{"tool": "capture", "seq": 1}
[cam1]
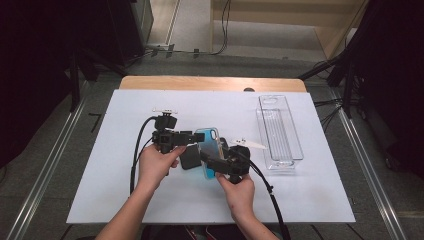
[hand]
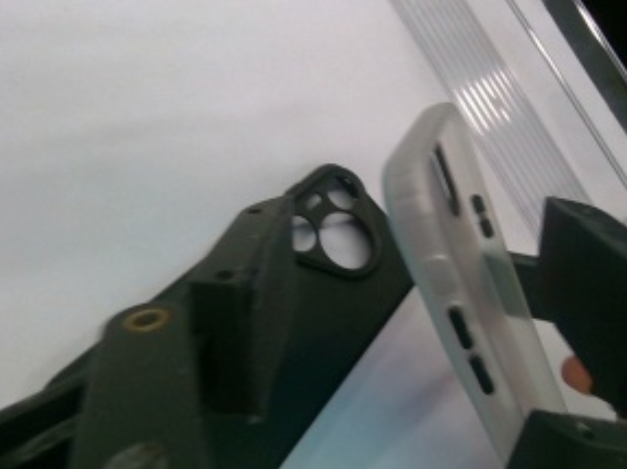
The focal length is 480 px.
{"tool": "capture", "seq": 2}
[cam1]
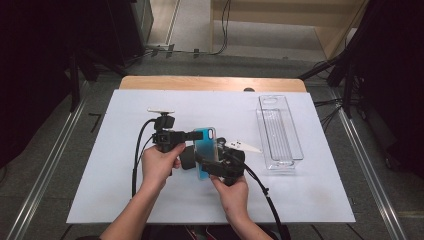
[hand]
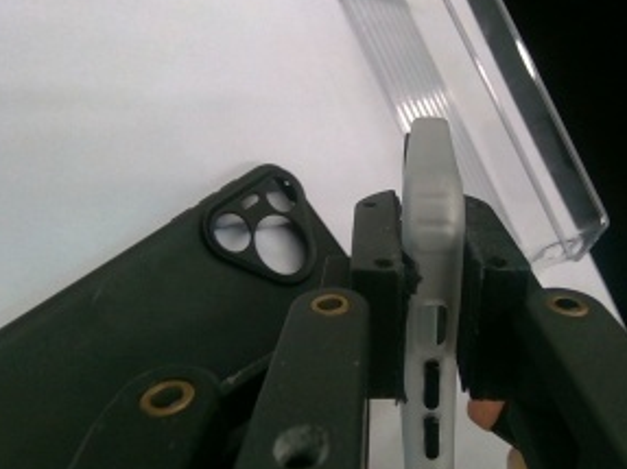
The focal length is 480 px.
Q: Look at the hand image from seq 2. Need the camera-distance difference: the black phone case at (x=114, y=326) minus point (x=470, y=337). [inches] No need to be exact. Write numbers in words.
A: Four inches.
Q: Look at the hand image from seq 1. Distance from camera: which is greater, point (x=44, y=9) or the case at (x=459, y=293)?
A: Point (x=44, y=9).
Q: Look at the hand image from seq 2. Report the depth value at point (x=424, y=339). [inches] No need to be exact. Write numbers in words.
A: Three inches.
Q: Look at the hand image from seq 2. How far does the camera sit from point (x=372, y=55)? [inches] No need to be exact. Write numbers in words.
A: Thirteen inches.
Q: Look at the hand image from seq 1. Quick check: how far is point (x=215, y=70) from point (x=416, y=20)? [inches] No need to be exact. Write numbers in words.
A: Seven inches.
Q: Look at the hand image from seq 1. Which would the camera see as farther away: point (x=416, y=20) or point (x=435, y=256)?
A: Point (x=416, y=20).
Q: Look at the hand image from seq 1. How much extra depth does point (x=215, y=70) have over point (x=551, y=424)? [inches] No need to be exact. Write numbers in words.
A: Six inches.
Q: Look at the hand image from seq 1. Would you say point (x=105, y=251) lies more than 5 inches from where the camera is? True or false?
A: True.
